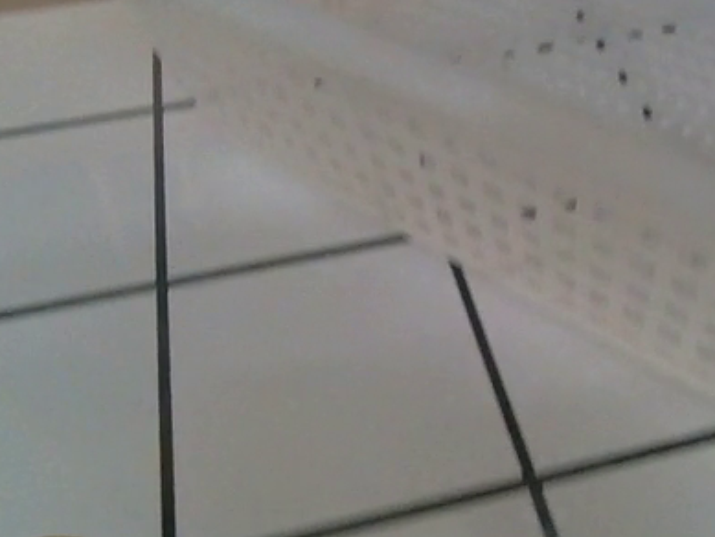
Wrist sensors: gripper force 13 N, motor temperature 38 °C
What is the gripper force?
The gripper force is 13 N.
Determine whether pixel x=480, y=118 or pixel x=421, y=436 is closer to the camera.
pixel x=480, y=118
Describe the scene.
A pale surface crossed by dark grid lines fills most of the view. A cream-coloured, basket-like object with rows of small holes runs along the upper right. The image is somewhat blurry.
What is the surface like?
It is a pale, smooth surface marked with a grid of dark lines, like tiles.
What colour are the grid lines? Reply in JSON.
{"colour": "black"}
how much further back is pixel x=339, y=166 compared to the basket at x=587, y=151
0.108 metres
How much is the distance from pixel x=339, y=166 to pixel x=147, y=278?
0.078 metres
